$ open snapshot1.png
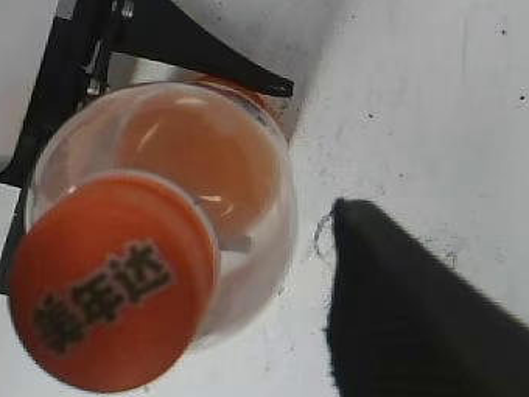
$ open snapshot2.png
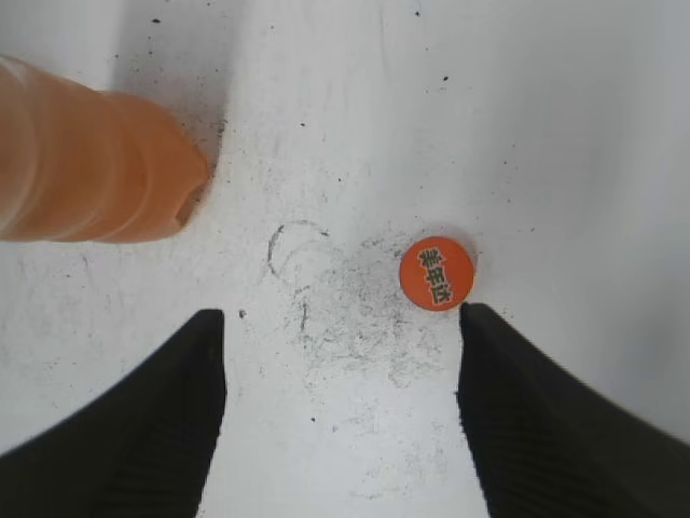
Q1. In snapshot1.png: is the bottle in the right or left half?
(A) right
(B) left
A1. (B)

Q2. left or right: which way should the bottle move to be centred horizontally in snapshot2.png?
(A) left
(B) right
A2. (B)

